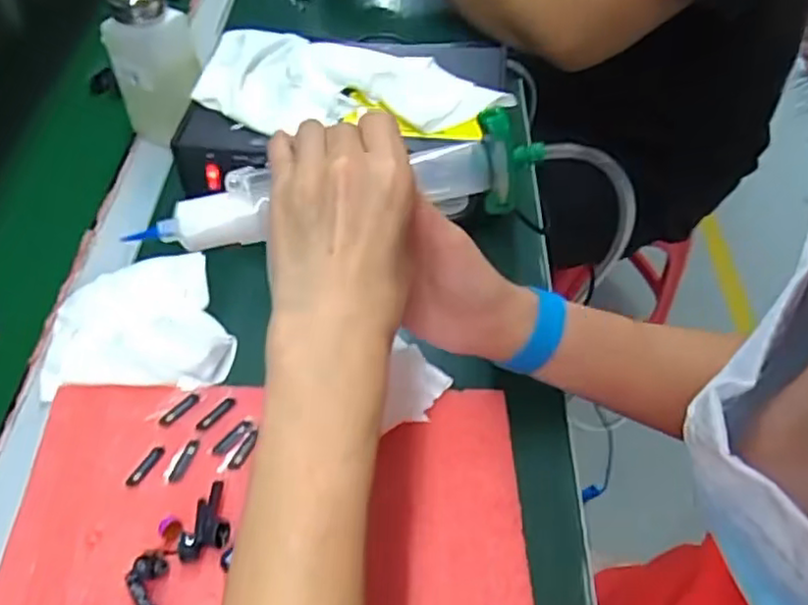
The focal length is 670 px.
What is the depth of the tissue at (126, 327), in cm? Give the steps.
Endpoints: (47, 348), (237, 347)
True size ≈ 12.0 cm
Apparent size = √((237 − 47)² + (348 − 347)²) = 190 px
Distance = focal length × true size / apparent size = 670 × 12.0 / 190 = 42.3 cm
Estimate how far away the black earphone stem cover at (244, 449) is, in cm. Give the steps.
Endpoints: (257, 429), (232, 470)
True size ≈ 2.7 cm
Apparent size = √((257 − 232)² + (470 − 429)²) = 48 px
Distance = focal length × true size / apparent size = 670 × 2.7 / 48 = 37.7 cm
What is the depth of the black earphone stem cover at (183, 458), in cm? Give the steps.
Endpoints: (193, 439), (170, 483)
True size ≈ 2.8 cm
Apparent size = √((193 − 170)² + (483 − 439)²) = 50 px
Distance = focal length × true size / apparent size = 670 × 2.8 / 50 = 37.5 cm
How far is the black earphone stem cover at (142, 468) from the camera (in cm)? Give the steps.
Endpoints: (162, 446), (129, 486)
True size ≈ 2.9 cm
Apparent size = √((162 − 129)² + (486 − 446)²) = 52 px
Distance = focal length × true size / apparent size = 670 × 2.9 / 52 = 37.4 cm
